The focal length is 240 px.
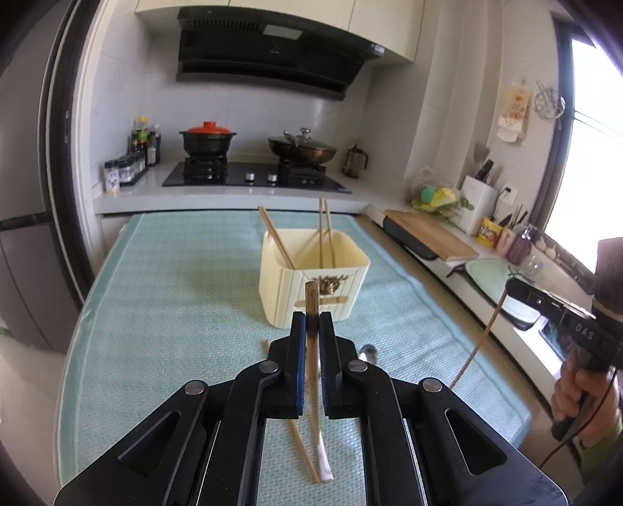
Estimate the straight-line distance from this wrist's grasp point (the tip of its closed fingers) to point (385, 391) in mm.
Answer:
71

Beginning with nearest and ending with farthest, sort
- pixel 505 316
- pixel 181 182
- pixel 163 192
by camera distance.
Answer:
1. pixel 505 316
2. pixel 163 192
3. pixel 181 182

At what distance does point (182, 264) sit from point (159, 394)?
30.6cm

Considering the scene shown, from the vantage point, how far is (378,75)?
1057mm

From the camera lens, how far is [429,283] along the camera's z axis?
2.015 feet

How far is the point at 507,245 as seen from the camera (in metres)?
0.774

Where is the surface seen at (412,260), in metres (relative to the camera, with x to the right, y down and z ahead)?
(0.327, 0.010, 0.714)

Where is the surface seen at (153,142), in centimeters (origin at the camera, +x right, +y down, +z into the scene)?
(-74.4, -54.6, 86.9)

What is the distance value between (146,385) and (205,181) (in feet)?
2.381

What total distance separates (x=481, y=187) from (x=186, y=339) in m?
1.143

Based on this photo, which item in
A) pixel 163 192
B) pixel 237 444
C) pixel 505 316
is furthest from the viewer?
pixel 163 192

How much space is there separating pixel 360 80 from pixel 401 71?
30.1 centimetres

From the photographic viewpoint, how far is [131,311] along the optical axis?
33.3 centimetres

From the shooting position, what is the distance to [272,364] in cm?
7.8

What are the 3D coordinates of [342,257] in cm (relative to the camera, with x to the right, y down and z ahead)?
(6.1, 0.0, 45.6)

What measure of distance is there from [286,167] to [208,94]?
0.590 m

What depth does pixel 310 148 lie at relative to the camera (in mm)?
891

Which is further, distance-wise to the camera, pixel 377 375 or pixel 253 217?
pixel 253 217

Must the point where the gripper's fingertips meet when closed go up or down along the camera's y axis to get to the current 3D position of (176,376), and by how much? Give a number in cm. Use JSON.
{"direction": "down", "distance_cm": 13.3}

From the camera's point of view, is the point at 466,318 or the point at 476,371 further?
the point at 466,318

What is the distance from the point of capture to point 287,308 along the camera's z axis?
1.205ft

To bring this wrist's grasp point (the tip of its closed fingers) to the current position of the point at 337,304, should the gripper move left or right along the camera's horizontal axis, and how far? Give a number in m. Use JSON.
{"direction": "right", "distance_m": 0.048}

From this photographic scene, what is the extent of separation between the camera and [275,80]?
93.1 centimetres

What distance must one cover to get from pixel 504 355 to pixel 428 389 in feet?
1.913

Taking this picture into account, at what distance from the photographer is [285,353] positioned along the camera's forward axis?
0.089 metres

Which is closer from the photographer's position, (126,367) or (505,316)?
(126,367)

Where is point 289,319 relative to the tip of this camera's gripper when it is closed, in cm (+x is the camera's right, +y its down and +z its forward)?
(-3.2, 6.6, 25.2)
